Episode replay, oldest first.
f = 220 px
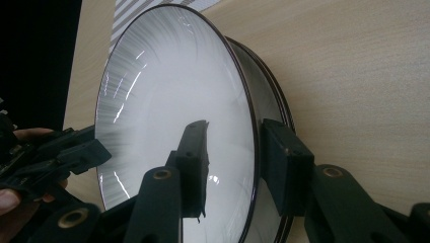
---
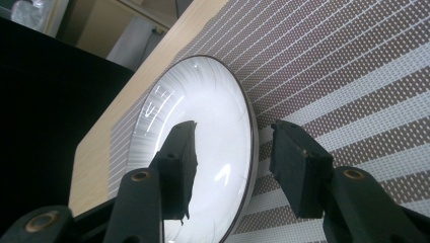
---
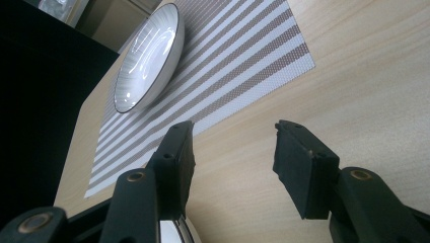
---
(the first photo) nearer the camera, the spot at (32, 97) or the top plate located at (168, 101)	top plate located at (168, 101)
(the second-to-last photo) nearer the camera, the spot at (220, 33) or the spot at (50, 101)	spot at (220, 33)
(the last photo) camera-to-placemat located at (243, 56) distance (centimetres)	22.1
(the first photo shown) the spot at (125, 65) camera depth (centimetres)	20.4
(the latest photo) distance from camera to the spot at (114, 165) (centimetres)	37.3
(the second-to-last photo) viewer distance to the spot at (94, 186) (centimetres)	43.1
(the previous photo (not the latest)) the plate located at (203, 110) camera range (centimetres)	22.4
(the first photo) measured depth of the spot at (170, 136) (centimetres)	19.8
